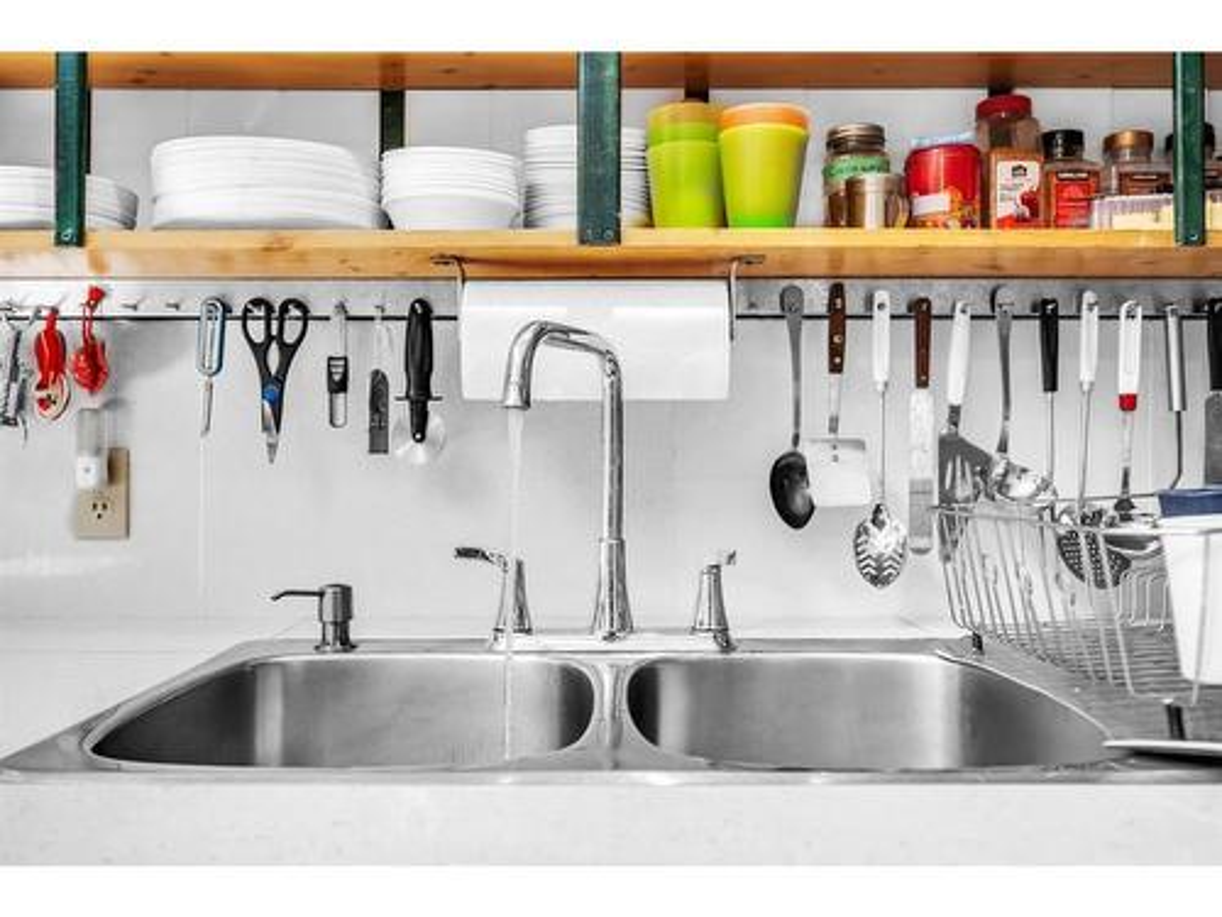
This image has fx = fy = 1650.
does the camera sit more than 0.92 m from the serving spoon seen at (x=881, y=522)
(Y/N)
Y
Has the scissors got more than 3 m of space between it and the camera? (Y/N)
N
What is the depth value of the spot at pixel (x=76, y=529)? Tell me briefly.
About 1.82 m.
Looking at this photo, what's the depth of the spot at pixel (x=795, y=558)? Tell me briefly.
I'd estimate 1.83 m.
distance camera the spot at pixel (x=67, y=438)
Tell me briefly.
Roughly 1.82 m from the viewpoint.
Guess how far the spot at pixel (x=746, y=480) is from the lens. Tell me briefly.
Roughly 1.83 m from the viewpoint.
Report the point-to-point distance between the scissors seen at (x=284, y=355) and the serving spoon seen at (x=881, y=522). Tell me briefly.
I'd say 0.67 m.
